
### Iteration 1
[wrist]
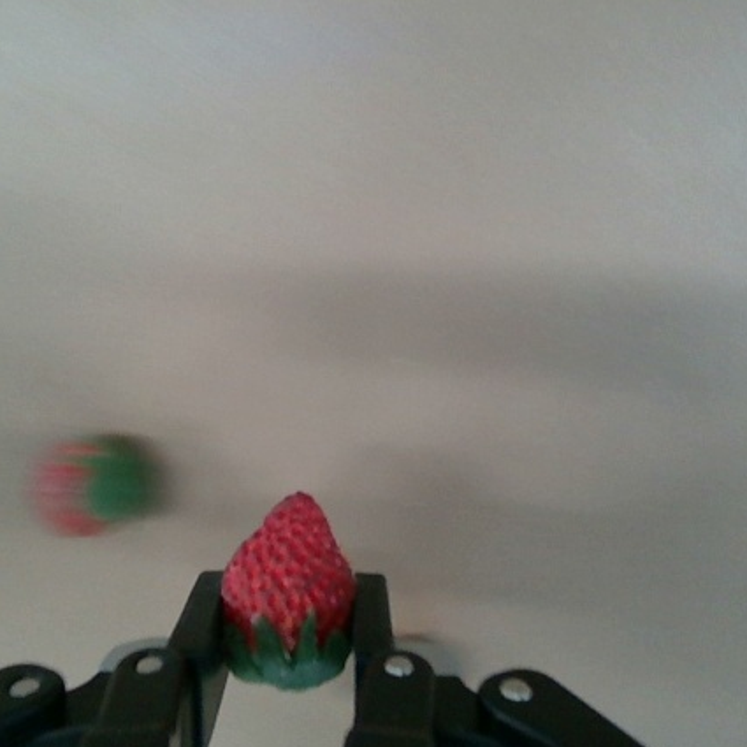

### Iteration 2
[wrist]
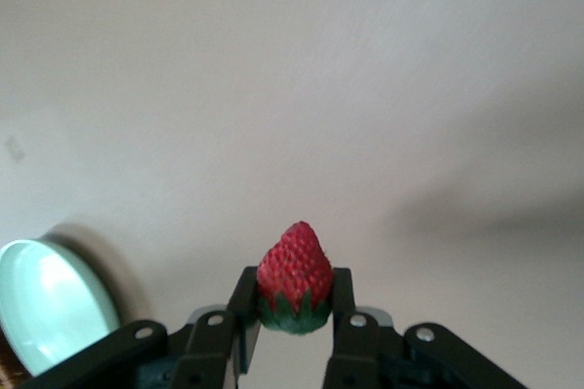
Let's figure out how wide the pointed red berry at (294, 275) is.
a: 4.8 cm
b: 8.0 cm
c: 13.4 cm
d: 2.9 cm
d

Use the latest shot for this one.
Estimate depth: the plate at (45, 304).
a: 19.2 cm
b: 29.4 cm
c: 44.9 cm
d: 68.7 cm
c

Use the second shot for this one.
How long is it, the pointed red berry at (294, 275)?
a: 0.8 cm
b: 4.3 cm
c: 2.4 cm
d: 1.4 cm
b

